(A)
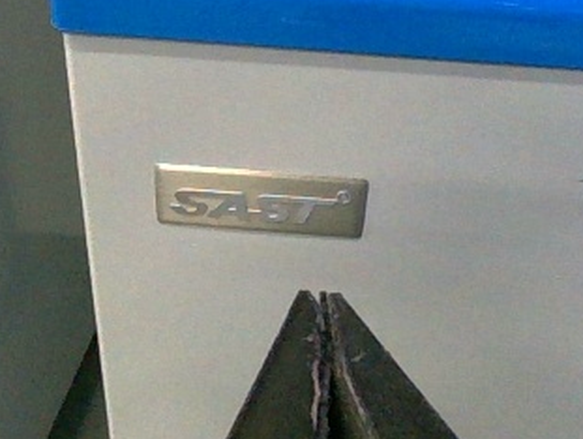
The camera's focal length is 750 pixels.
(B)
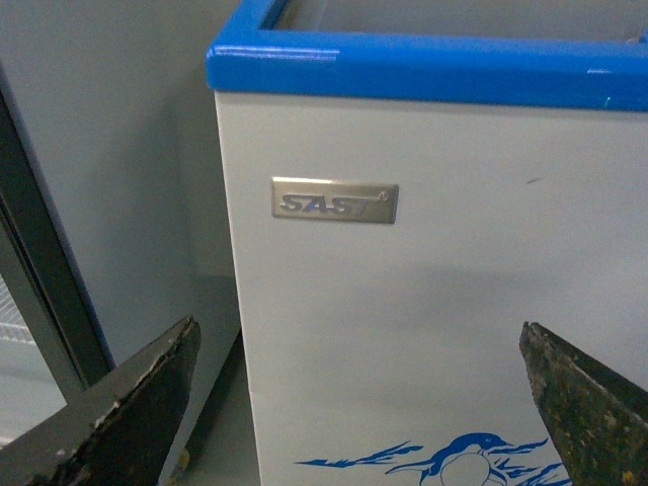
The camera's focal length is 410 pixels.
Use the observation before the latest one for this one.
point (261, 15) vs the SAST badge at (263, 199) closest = point (261, 15)
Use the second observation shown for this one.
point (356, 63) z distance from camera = 190 millimeters
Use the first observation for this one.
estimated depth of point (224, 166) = 256 millimeters
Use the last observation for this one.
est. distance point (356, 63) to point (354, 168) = 53 millimeters
